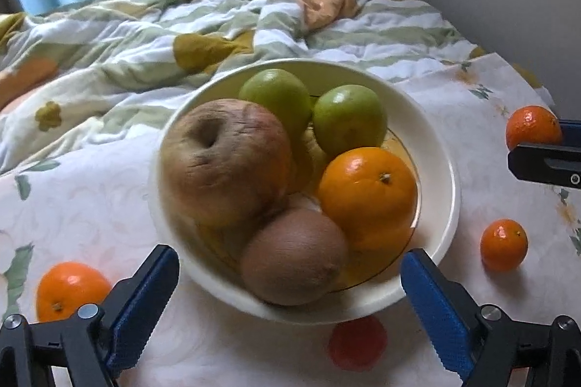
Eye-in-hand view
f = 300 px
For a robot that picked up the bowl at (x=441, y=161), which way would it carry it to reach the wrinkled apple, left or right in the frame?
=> left
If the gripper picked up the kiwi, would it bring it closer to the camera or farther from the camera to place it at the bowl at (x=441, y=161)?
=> farther
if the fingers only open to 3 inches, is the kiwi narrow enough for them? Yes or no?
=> Yes.
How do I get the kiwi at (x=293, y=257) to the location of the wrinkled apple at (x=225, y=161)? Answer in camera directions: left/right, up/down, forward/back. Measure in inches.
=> left by 1.2, up by 1.6 and forward by 0.6
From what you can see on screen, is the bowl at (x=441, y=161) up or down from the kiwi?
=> up
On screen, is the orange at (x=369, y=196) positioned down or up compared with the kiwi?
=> up
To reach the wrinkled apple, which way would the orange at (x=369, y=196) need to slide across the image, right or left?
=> left
